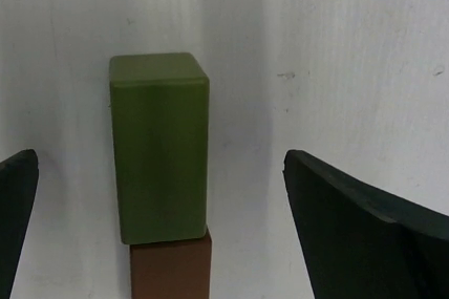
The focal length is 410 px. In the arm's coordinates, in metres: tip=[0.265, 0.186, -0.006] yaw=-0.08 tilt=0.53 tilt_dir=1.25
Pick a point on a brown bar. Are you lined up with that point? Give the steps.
Brown bar: pixel (170, 271)
Going straight down, the gripper lands at: (164, 149)
Gap right in the picture ≈ 0.000 m
Gap up in the picture ≈ -0.038 m
Picture right, in the arm's axes = (cos(yaw), sin(yaw)) = (cos(-0.08), sin(-0.08)) = (0.997, -0.080)
Picture up, in the arm's axes = (-sin(yaw), cos(yaw)) = (0.080, 0.997)
Move = gap right * picture right + gap up * picture up = 0.000 * (0.997, -0.080) + (-0.038) * (0.080, 0.997) = (-0.003, -0.038) m
Goal = tip + move = (0.265, 0.186) + (-0.003, -0.038) = (0.262, 0.148) m
Length of the move = sqrt((-0.003)^2 + (-0.038)^2) = 0.038 m
Lined up (within 0.02 m)? 0.038 >= 0.02, so no
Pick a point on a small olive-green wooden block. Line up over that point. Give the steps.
Small olive-green wooden block: pixel (157, 90)
Going straight down, the gripper lands at: (164, 149)
Gap right in the picture ≈ -0.004 m
Gap up in the picture ≈ 0.031 m
Picture right, in the arm's axes = (cos(yaw), sin(yaw)) = (cos(-0.08), sin(-0.08)) = (0.997, -0.080)
Picture up, in the arm's axes = (-sin(yaw), cos(yaw)) = (0.080, 0.997)
Move = gap right * picture right + gap up * picture up = -0.004 * (0.997, -0.080) + 0.031 * (0.080, 0.997) = (-0.002, 0.031) m
Goal = tip + move = (0.265, 0.186) + (-0.002, 0.031) = (0.263, 0.217) m
Length of the move = sqrt((-0.002)^2 + 0.031^2) = 0.031 m
Already lined up (within 0.02 m)? 0.031 >= 0.02, so no
